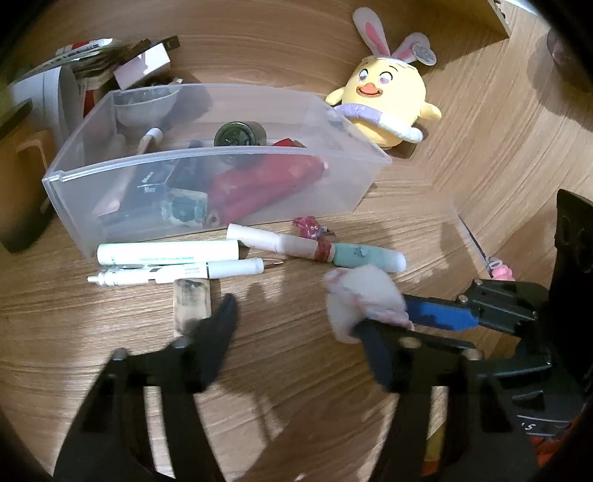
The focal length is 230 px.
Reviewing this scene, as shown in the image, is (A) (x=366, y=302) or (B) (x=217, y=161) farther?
(B) (x=217, y=161)

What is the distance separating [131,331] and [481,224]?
0.459 metres

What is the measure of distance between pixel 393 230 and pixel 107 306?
0.895ft

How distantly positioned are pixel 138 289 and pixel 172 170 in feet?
0.270

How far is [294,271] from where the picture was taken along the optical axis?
0.558 ft

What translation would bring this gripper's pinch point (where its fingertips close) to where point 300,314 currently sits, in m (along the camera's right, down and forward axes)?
(0.003, 0.016, 0.018)

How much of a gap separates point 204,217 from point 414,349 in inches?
5.93

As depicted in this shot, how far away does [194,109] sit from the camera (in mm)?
211

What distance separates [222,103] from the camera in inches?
8.67

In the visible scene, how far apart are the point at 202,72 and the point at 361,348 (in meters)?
0.410

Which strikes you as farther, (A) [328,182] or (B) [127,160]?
(A) [328,182]

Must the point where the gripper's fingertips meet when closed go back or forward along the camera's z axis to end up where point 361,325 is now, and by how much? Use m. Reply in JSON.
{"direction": "back", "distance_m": 0.035}

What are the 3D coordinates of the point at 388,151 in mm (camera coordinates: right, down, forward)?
(180, -172, 395)

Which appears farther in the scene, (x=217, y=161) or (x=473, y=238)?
(x=473, y=238)

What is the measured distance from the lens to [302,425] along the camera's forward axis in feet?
0.330

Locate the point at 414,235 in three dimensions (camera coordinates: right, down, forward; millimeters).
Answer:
(139, -4, 244)

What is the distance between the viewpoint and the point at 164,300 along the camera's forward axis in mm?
126

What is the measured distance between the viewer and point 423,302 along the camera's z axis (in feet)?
0.379

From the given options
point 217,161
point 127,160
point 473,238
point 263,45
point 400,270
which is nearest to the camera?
point 127,160

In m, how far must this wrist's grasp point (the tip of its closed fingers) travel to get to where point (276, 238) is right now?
0.054

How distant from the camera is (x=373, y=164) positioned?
177 mm

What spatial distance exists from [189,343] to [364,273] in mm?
83

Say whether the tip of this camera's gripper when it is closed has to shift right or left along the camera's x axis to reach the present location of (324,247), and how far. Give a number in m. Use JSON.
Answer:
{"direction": "right", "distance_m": 0.021}

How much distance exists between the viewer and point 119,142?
0.593ft

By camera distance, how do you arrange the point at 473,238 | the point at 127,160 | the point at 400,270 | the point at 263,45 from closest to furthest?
the point at 127,160, the point at 400,270, the point at 263,45, the point at 473,238

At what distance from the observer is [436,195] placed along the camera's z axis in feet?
1.126

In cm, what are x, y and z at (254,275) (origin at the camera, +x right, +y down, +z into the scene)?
(-3.0, 2.5, 15.8)
